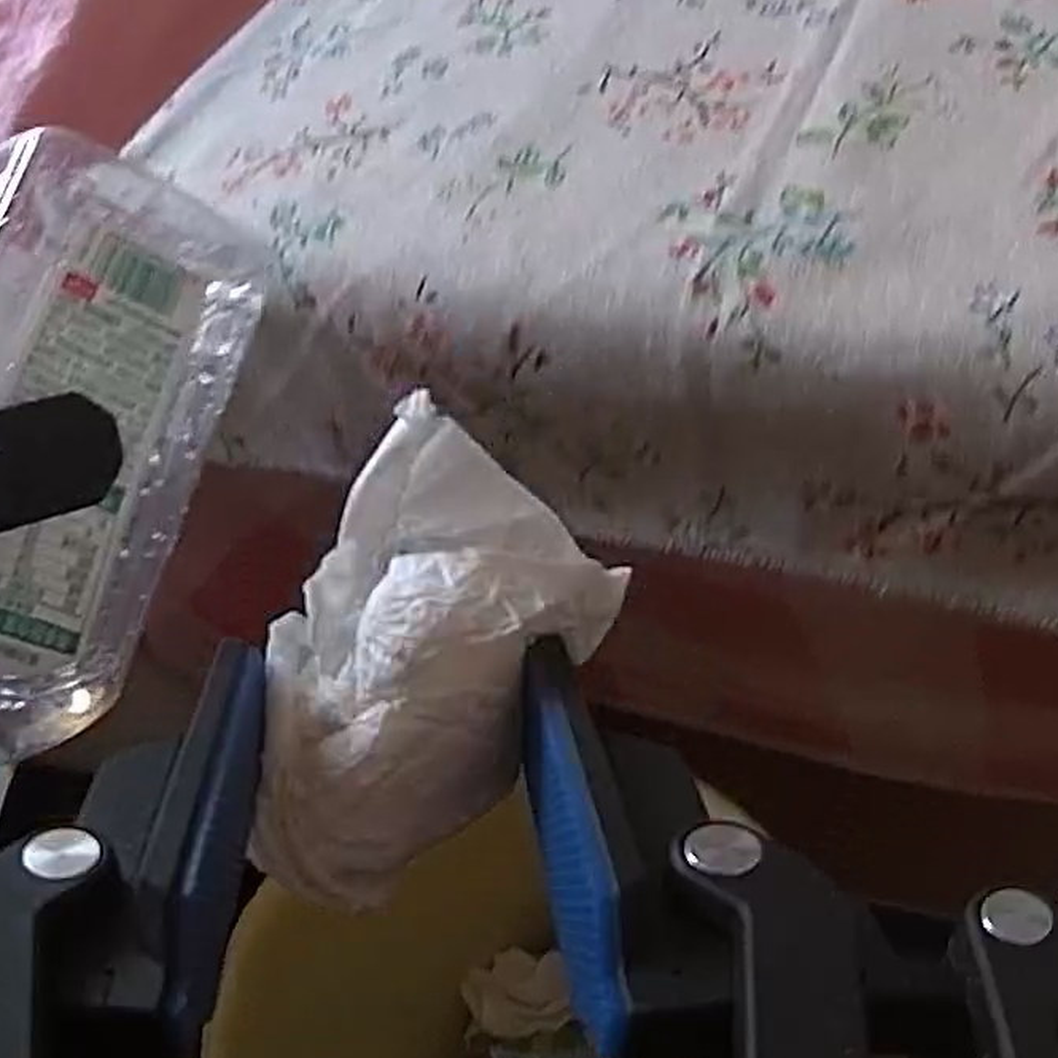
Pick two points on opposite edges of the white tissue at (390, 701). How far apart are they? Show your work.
Real size ~ 5.9 cm
Endpoints: (280, 880), (521, 489)
Size in pixels = sqrt((521 - 280)**2 + (880 - 489)**2) = 459 px
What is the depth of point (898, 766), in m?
0.327
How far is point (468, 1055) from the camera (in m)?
0.431
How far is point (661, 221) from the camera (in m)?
0.206
